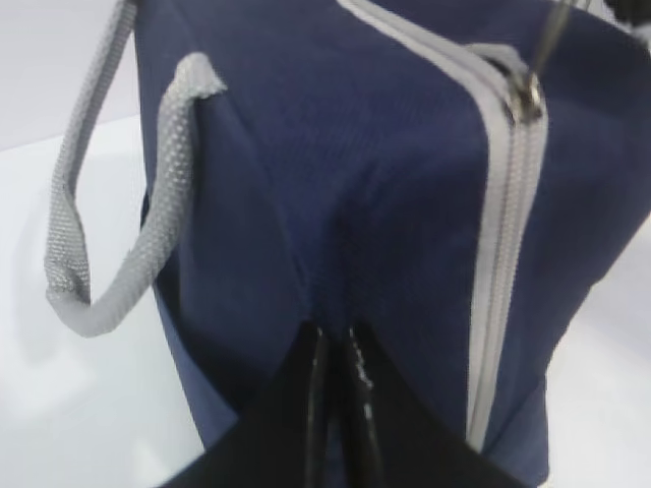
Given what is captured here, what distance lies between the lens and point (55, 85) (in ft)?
1.509

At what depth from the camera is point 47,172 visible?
448 millimetres

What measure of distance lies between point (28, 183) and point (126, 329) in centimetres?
19.5

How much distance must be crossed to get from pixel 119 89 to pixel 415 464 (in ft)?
1.673

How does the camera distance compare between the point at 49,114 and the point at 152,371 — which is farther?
the point at 49,114

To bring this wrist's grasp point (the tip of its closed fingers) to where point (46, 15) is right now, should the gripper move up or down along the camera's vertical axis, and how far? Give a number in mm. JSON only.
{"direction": "up", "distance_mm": 210}

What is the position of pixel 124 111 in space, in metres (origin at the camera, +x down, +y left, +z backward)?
(-0.119, 0.205, -0.514)

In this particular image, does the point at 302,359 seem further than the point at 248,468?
Yes

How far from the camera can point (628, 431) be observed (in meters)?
0.294

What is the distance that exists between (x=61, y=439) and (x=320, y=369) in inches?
9.80

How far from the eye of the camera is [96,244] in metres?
0.385

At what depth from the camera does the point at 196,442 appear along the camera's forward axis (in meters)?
0.278

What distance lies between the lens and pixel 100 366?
31.0 cm

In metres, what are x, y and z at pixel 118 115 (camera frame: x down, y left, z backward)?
(-0.114, 0.211, -0.512)

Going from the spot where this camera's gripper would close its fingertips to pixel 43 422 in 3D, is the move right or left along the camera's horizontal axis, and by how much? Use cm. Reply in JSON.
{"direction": "left", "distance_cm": 16.1}

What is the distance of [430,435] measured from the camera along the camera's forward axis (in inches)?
2.87

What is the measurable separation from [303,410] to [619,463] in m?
0.280

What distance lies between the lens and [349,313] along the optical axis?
4.32 inches

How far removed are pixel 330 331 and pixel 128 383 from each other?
0.786 feet

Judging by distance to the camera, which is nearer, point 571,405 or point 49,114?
point 571,405

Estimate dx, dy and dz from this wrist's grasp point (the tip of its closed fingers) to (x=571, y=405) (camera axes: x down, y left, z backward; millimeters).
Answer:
(76, -146, -185)

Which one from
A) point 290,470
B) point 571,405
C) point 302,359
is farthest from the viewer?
point 571,405

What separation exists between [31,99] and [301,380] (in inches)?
18.55

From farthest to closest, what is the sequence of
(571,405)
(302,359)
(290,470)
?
(571,405) > (302,359) > (290,470)

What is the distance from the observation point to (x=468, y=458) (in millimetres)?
67

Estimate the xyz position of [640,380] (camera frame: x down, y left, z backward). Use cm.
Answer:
(9.7, -19.8, -31.8)

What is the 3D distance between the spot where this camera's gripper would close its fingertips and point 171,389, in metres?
0.213
